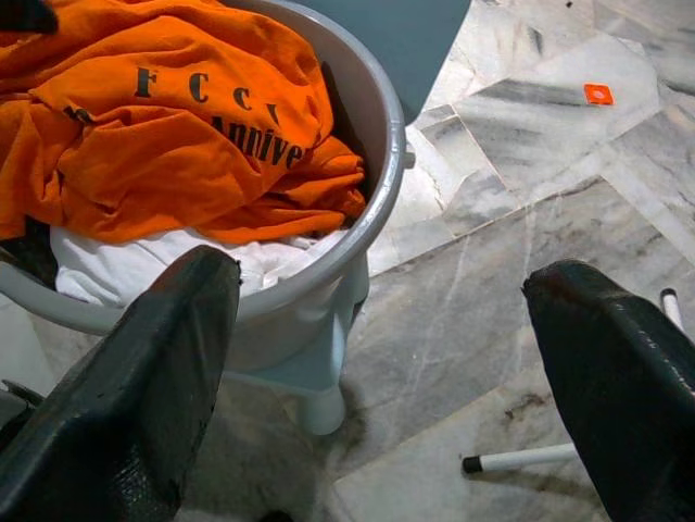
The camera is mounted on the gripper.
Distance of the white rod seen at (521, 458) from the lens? The depth is 0.733 meters.
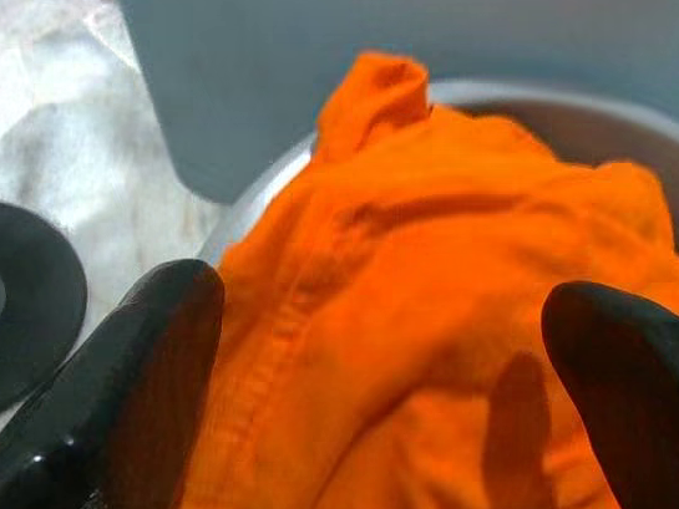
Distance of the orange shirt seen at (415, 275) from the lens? The depth is 0.117 meters.
